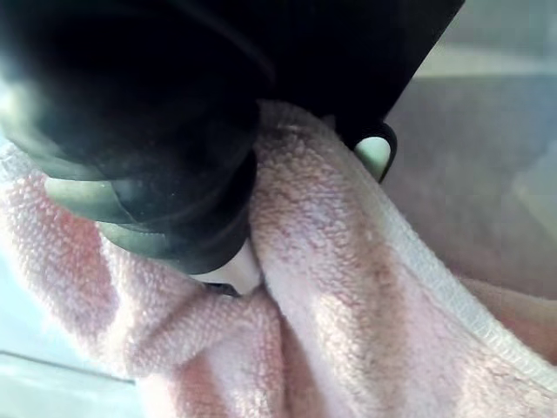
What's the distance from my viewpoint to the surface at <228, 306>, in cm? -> It's about 8.4 centimetres away.
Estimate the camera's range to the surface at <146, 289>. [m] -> 0.079 metres.
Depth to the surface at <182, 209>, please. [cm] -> Roughly 5.7 centimetres from the viewpoint.
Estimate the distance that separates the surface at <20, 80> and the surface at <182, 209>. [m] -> roughly 0.031 metres
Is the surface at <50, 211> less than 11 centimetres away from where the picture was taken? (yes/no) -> Yes
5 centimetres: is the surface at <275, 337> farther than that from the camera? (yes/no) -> Yes
